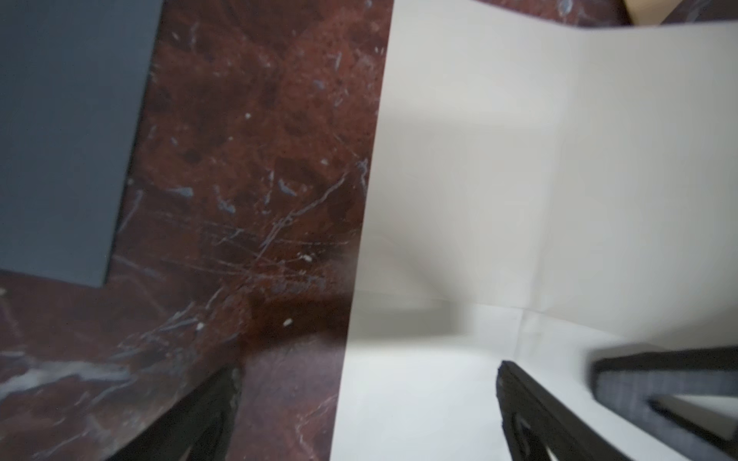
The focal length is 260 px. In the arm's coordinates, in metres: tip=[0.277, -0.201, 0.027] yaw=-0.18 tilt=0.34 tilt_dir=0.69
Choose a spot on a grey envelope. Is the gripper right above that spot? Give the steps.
Grey envelope: pixel (60, 139)
Spot straight below the gripper: (359, 346)
Offset right in the image ≈ -0.087 m
Offset up in the image ≈ 0.078 m
Image right, in the arm's axes = (cos(yaw), sin(yaw)) = (cos(-0.18), sin(-0.18)) = (0.984, -0.179)
Image up, in the arm's axes = (-sin(yaw), cos(yaw)) = (0.179, 0.984)
Move = offset right · image right + offset up · image up = -0.087 · (0.984, -0.179) + 0.078 · (0.179, 0.984) = (-0.072, 0.092) m
New position = tip + move = (0.277, -0.201) + (-0.072, 0.092) = (0.205, -0.109) m
Length of the move = √((-0.072)² + 0.092²) = 0.117 m
Lined up (within 0.02 m)? 0.117 ≥ 0.02, so no
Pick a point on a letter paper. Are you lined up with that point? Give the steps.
Letter paper: pixel (459, 199)
Spot straight below the gripper: (359, 346)
Offset right in the image ≈ 0.042 m
Offset up in the image ≈ 0.058 m
Image right, in the arm's axes = (cos(yaw), sin(yaw)) = (cos(-0.18), sin(-0.18)) = (0.984, -0.179)
Image up, in the arm's axes = (-sin(yaw), cos(yaw)) = (0.179, 0.984)
Move = offset right · image right + offset up · image up = 0.042 · (0.984, -0.179) + 0.058 · (0.179, 0.984) = (0.052, 0.050) m
New position = tip + move = (0.277, -0.201) + (0.052, 0.050) = (0.329, -0.151) m
Length of the move = √(0.052² + 0.050²) = 0.072 m
Lined up (within 0.02 m)? 0.072 ≥ 0.02, so no
